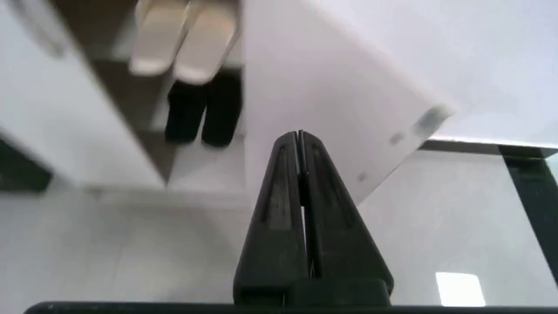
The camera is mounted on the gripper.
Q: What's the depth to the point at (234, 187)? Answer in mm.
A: 1042
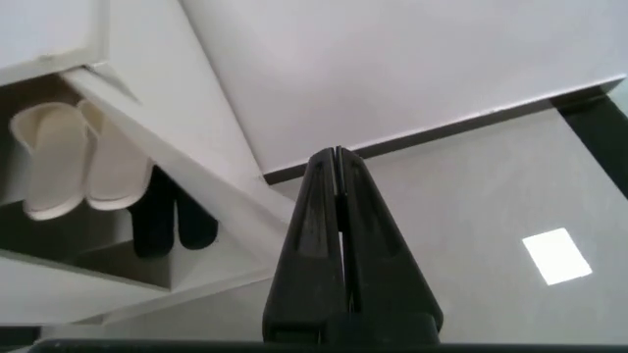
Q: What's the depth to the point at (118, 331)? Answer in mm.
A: 1018
